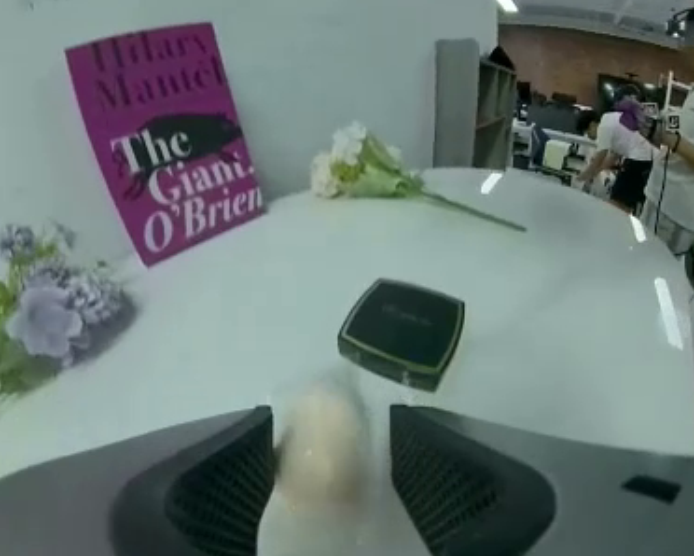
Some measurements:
Which one is farther, camera-wise: point <204, 260> or point <519, 314>? Answer: point <204, 260>
Tell me how far into the scene point <81, 267> sits, measured from the camera. (in meters) Just the number. Answer: 0.162
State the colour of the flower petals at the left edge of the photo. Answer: The petals are pale purple.
As seen in the photo, which lies farther from the camera: the white worktop at pixel <581, 293> or the magenta book at pixel <165, 140>? Answer: magenta book
Along the viewing direction, how far away is point <545, 150> (meters)? Just the number. Answer: 2.328
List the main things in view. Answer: A book, two bunches of flowers, a dark square case, a blurry pale object near the gripper, a table, a shelf unit and some people in the background are in view.
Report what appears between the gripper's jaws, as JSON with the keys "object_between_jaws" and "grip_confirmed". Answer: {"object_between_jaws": "blurry pale beige rounded object", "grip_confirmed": false}
